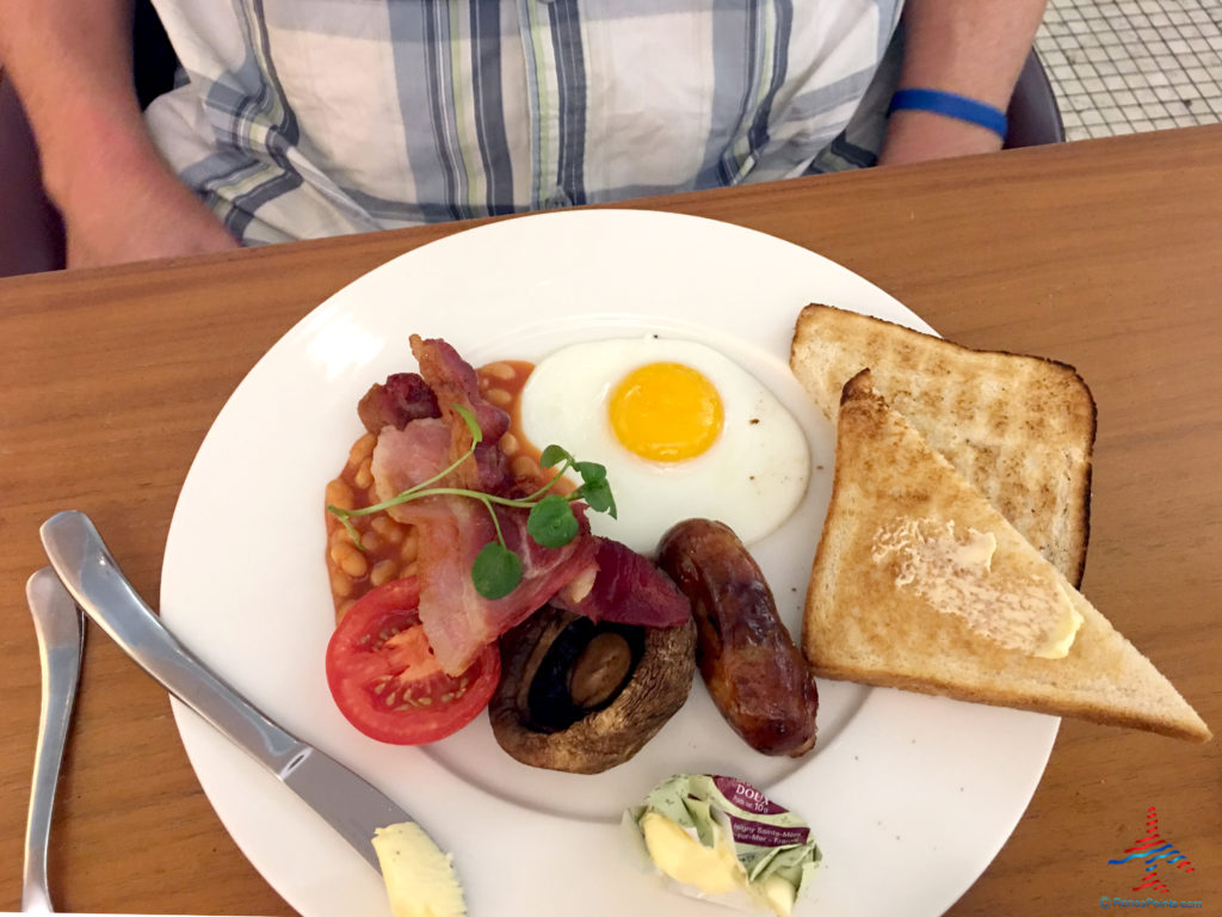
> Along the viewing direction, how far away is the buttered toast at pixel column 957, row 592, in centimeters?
about 31.6 centimeters
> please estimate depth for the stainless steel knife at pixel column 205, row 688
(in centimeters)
about 29.8 centimeters
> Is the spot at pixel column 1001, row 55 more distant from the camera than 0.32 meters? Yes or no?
yes
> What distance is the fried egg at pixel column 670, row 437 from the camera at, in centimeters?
about 35.4 centimeters
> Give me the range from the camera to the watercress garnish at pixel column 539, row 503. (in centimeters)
about 29.8 centimeters
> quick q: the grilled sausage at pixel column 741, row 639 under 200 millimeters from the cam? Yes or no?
no
